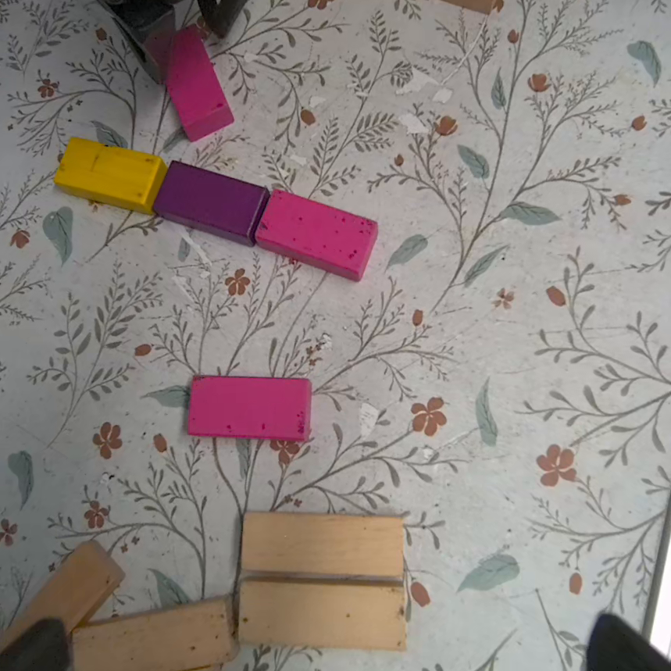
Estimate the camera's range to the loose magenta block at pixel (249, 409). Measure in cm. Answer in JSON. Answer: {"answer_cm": 25.8}
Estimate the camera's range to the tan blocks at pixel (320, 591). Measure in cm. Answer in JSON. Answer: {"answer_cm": 23.9}
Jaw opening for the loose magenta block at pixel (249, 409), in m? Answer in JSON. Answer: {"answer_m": 0.028}
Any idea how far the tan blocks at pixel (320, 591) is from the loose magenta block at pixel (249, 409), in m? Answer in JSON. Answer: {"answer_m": 0.085}
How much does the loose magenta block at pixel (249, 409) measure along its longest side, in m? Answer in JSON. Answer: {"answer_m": 0.062}
